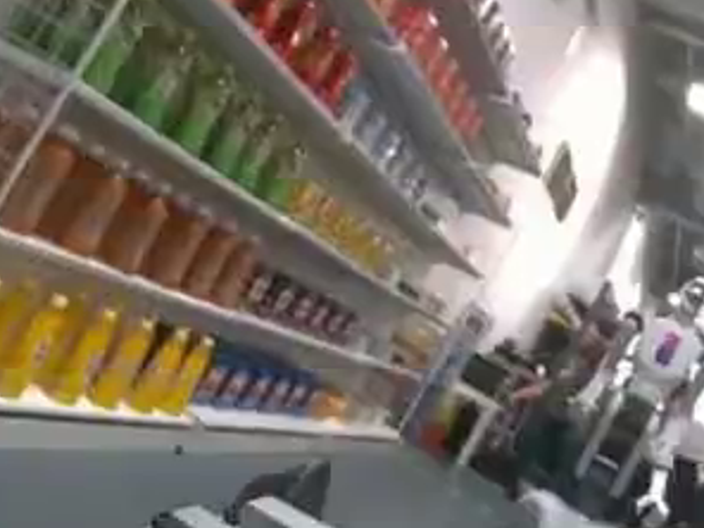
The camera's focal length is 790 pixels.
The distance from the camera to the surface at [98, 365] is 2.0 meters.
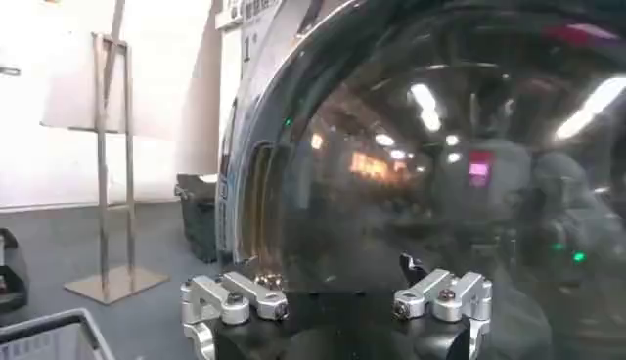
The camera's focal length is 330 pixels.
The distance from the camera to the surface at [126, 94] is 1.4 meters.
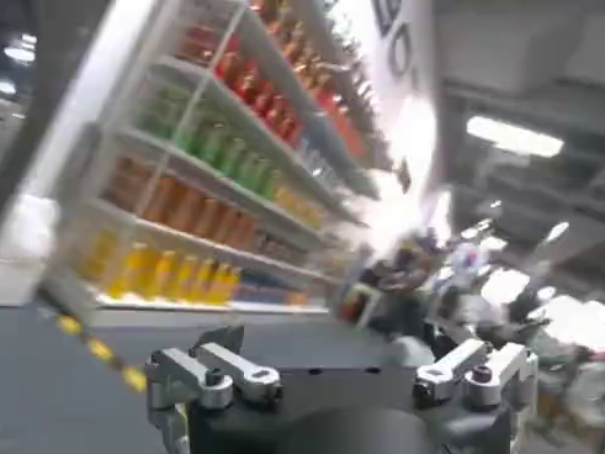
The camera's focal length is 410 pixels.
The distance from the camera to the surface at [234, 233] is 2.3 meters.
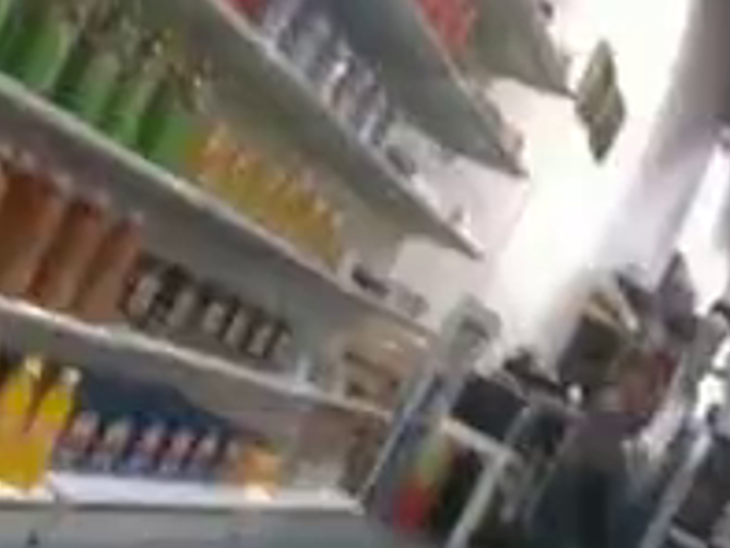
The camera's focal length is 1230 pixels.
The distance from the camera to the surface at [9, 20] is 1.8 meters.
